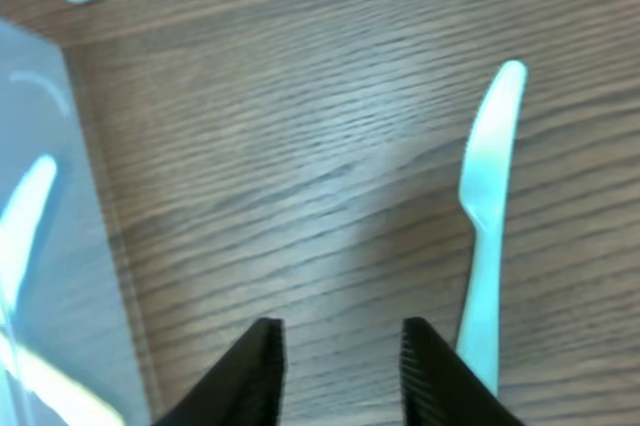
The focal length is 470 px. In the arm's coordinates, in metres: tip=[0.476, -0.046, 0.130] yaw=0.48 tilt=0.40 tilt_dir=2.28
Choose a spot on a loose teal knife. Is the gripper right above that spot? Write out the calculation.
Loose teal knife: at (486, 197)
Where the gripper would land: (362, 226)
Gap right in the picture: about 0.060 m
Gap up in the picture: about 0.016 m
Picture right, in the arm's axes = (cos(yaw), sin(yaw)) = (cos(0.48), sin(0.48)) = (0.887, 0.462)
Picture up, in the arm's axes = (-sin(yaw), cos(yaw)) = (-0.462, 0.887)
Move = gap right * picture right + gap up * picture up = 0.060 * (0.887, 0.462) + 0.016 * (-0.462, 0.887) = (0.046, 0.042) m
Goal = tip + move = (0.476, -0.046) + (0.046, 0.042) = (0.522, -0.004) m
Distance to move = sqrt(0.046^2 + 0.042^2) = 0.062 m
Lined up (within 0.02 m)? 0.062 >= 0.02, so no
